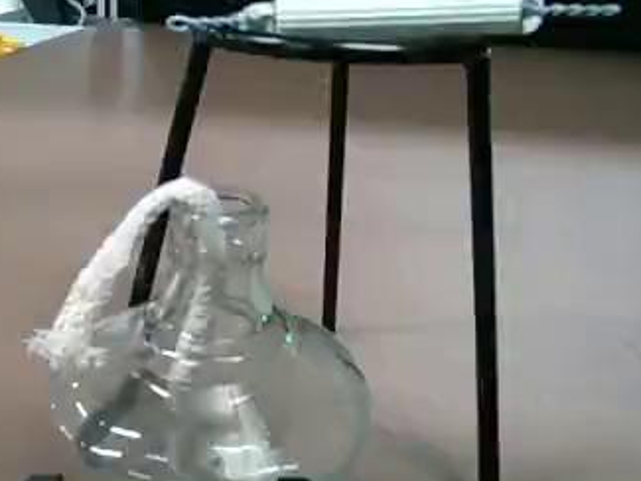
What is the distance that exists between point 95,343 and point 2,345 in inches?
5.22

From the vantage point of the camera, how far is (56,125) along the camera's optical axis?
61.2 cm

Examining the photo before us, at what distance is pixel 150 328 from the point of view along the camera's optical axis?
16.4 centimetres

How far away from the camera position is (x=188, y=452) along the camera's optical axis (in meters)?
0.162

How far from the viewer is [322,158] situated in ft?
1.885

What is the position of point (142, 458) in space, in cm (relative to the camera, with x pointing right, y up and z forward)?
(-3.9, -4.7, 16.2)

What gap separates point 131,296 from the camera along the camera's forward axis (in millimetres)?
180

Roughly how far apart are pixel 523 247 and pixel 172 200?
30.8 cm

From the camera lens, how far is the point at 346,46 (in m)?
0.176

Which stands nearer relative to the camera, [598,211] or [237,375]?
[237,375]

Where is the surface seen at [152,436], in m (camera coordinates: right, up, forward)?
(-0.036, -0.043, 0.162)

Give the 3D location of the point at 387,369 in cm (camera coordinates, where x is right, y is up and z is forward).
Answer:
(2.4, -4.9, 29.2)

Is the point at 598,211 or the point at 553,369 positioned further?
the point at 598,211

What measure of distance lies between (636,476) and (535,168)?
37.8 cm

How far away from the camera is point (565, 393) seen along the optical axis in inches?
11.41

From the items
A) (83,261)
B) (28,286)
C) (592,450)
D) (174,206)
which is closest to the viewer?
(174,206)

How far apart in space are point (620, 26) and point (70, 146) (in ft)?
3.721

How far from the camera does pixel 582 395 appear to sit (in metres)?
0.290

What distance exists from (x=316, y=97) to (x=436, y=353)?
1.755 feet

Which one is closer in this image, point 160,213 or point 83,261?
point 160,213

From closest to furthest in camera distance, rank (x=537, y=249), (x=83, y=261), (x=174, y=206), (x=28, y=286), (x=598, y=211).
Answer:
(x=174, y=206) < (x=28, y=286) < (x=83, y=261) < (x=537, y=249) < (x=598, y=211)

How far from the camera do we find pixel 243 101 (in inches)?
29.79

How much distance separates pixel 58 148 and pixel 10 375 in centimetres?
32.2
